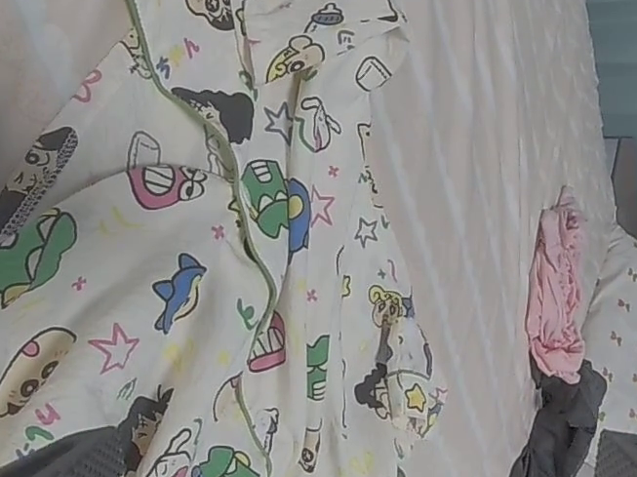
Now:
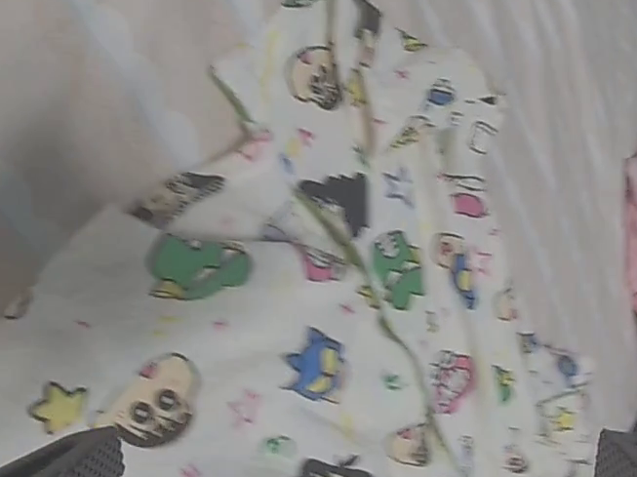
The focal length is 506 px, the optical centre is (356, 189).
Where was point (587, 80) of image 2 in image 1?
[515, 133]
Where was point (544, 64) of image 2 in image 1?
[473, 115]
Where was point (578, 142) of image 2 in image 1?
[495, 191]
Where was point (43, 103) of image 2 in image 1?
out of view
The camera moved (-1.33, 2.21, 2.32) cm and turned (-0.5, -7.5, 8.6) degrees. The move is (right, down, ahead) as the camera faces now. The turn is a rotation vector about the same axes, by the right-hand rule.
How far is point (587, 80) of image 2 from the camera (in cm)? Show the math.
Same point in image 1: (515, 133)
Lens distortion: too large to triangulate
Estimated depth ≈ 64.2 cm
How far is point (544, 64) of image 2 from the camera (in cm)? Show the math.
Same point in image 1: (473, 115)
Lens distortion: too large to triangulate
Estimated depth ≈ 53.3 cm
